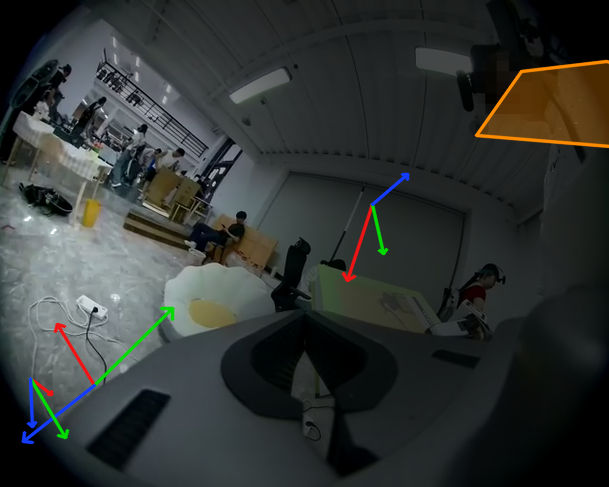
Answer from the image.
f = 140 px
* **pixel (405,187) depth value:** 1.77 m
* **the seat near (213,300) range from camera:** 0.99 m
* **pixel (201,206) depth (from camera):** 2.90 m
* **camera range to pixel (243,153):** 3.53 m
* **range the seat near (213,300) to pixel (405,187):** 2.65 m
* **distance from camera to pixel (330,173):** 2.39 m
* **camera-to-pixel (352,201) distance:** 2.18 m
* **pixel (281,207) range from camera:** 2.67 m
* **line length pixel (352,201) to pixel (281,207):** 1.30 m
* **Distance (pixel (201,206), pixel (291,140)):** 2.49 m
